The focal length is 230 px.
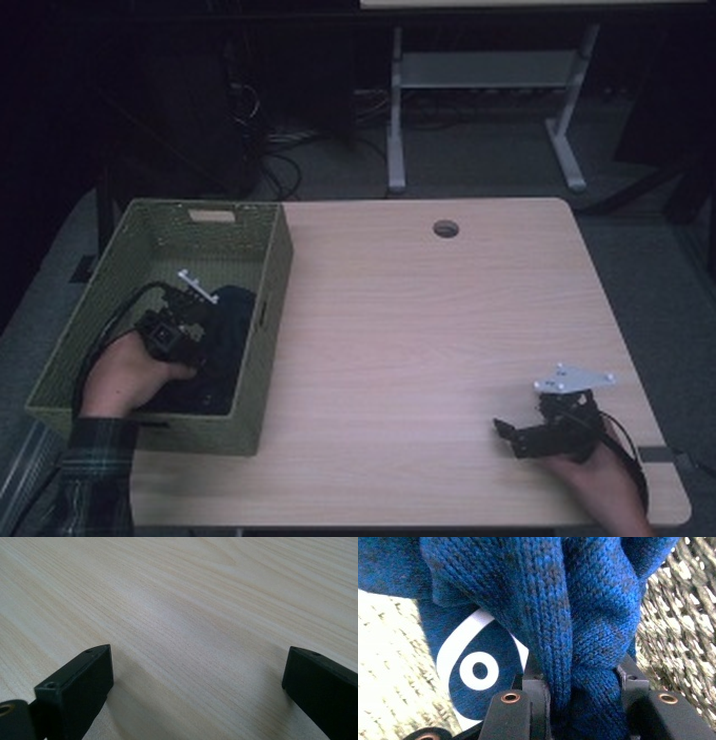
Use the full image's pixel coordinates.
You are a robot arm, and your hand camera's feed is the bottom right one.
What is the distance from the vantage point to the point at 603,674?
2.89 inches

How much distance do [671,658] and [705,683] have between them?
0.97 inches

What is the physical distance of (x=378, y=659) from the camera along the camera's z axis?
0.492 feet

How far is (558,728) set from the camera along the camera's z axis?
3.23 inches

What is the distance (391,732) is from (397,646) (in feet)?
0.179

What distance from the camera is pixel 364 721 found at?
5.84 inches

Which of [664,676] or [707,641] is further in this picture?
[664,676]

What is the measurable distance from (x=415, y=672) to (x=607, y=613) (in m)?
0.134

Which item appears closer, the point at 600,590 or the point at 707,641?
the point at 600,590

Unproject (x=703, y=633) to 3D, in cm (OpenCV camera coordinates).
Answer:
(7.9, -0.3, 10.2)

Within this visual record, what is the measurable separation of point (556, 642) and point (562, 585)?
0.055ft

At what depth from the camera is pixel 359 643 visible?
0.149 meters

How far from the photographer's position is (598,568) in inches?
2.40

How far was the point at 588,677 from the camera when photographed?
0.073m

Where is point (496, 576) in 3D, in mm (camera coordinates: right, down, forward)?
(-11, -17, 66)

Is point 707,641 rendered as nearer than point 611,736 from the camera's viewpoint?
No

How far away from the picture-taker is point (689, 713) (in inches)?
2.34

